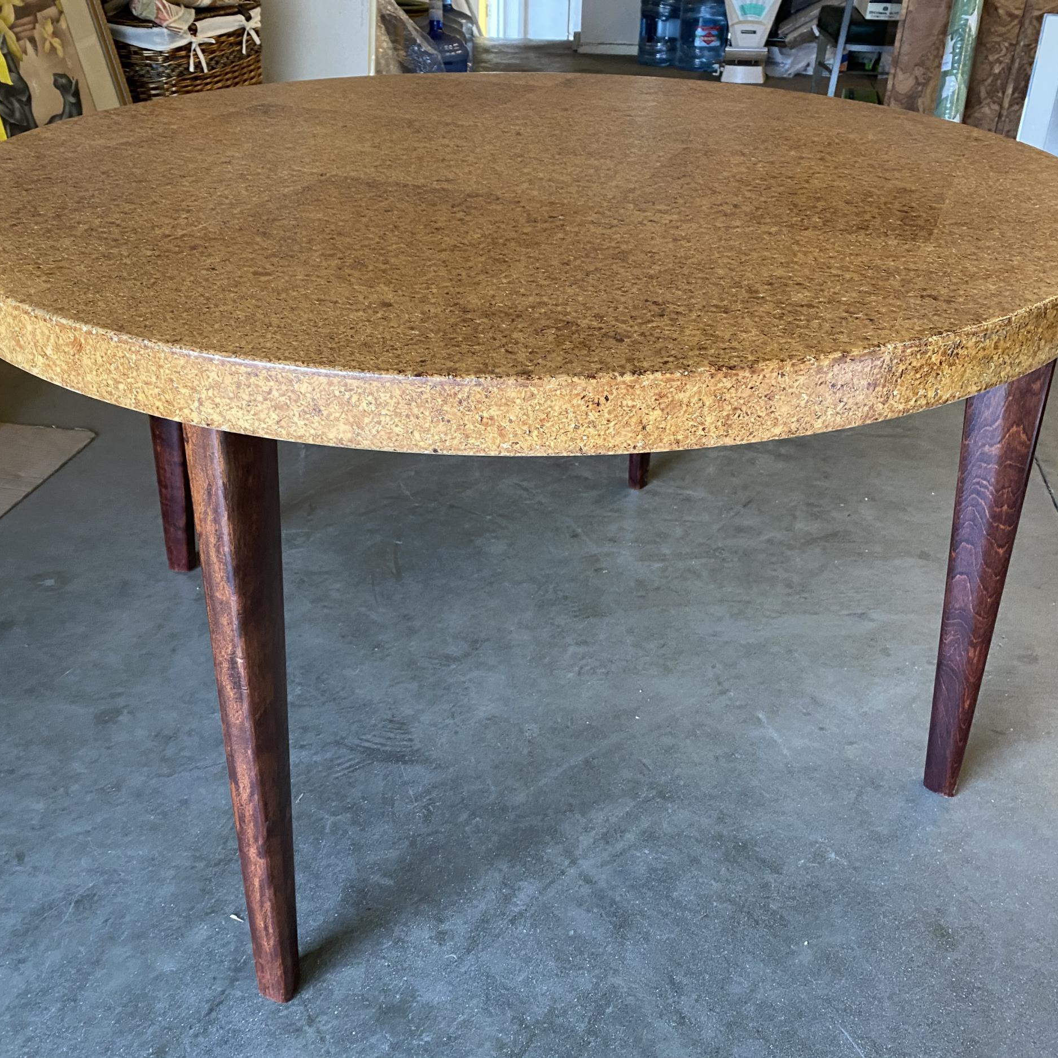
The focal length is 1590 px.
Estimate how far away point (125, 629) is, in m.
2.52
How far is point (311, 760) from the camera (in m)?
2.27
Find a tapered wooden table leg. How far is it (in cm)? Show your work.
Position in the image: (252, 680)
Opposite edges: (227, 435), (281, 1002)
Span in pixels = √((281 − 227)² + (1002 − 435)²) = 570 px
True span ≈ 62.0 cm
Distance from the camera = focal length × true span / span in pixels = 1590 × 62.0 / 570 = 172.9 cm
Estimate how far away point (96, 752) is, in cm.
227.7
